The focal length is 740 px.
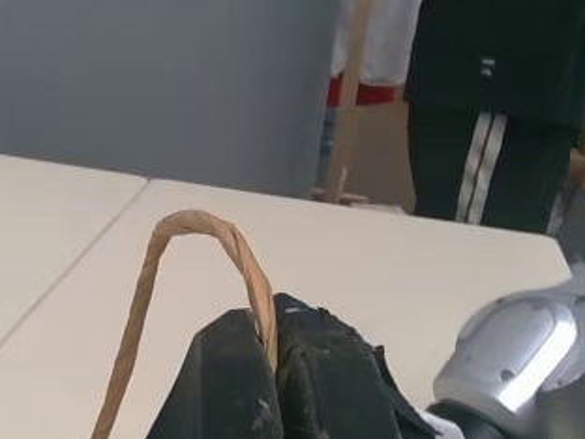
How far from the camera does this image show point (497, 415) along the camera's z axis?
0.277 m

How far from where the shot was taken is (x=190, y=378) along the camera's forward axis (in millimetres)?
74

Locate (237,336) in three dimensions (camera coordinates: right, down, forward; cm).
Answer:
(-0.6, 1.3, 8.0)

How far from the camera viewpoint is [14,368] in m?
0.407

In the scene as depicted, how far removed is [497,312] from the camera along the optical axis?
1.004ft

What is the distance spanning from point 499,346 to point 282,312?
219mm

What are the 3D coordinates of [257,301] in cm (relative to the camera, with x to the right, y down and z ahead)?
(-0.4, 1.0, 9.1)

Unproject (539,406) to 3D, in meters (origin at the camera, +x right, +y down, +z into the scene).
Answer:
(0.090, 0.069, 0.277)

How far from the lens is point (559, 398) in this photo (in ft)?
0.903

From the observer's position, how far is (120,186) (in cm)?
68.2

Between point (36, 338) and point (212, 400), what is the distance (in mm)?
401

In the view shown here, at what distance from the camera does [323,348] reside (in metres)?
0.079

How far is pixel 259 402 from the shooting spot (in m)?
0.069

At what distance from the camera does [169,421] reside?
0.229 ft
